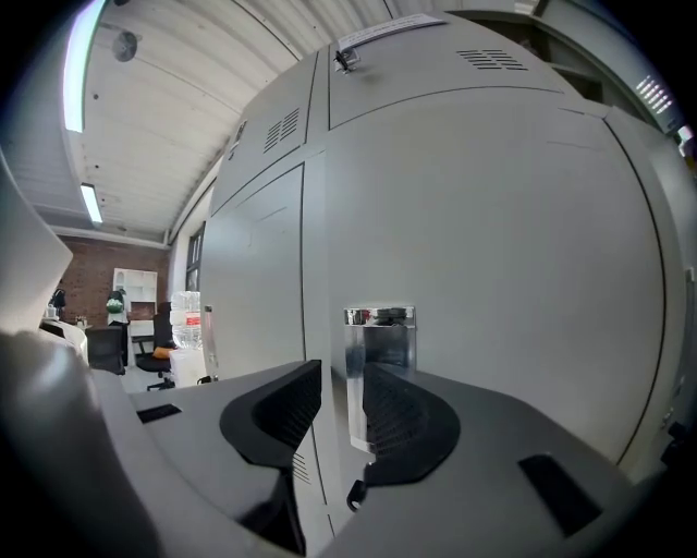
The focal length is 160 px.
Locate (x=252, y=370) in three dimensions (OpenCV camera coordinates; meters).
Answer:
(-0.111, 0.107, 0.166)

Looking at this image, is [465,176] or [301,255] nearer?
[465,176]

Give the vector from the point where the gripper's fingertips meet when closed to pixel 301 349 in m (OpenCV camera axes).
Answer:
(-0.031, 0.006, 0.024)

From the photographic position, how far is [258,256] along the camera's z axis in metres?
0.168

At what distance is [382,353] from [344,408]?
0.056 metres

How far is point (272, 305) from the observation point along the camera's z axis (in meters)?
0.151

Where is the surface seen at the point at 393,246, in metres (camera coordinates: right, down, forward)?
(0.030, -0.021, 0.100)

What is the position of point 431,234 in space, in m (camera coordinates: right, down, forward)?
(0.051, -0.027, 0.090)

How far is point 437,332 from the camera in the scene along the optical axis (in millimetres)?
83

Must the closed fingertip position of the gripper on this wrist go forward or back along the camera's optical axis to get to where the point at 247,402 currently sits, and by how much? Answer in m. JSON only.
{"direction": "back", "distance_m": 0.061}

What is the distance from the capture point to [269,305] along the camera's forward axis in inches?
6.04

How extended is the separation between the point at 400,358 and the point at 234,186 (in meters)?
0.332

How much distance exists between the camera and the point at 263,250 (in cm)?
16.5

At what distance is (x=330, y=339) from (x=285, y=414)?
0.061m

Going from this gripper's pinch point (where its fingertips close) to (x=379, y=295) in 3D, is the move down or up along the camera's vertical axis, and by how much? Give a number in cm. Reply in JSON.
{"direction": "up", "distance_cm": 4.3}

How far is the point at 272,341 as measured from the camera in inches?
5.84

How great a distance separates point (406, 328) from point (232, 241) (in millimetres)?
241

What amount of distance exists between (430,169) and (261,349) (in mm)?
218

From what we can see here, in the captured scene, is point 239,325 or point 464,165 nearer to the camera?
point 464,165

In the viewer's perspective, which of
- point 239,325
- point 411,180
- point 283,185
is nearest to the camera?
point 411,180

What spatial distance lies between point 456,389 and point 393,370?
0.037 meters

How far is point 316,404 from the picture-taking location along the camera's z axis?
9.5 cm

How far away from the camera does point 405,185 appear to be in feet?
0.322

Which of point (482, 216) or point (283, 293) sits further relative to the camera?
point (283, 293)

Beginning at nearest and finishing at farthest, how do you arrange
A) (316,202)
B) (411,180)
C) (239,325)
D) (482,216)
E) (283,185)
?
(482,216) < (411,180) < (316,202) < (283,185) < (239,325)

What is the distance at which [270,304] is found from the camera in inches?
6.01

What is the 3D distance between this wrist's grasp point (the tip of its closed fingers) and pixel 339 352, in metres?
0.007
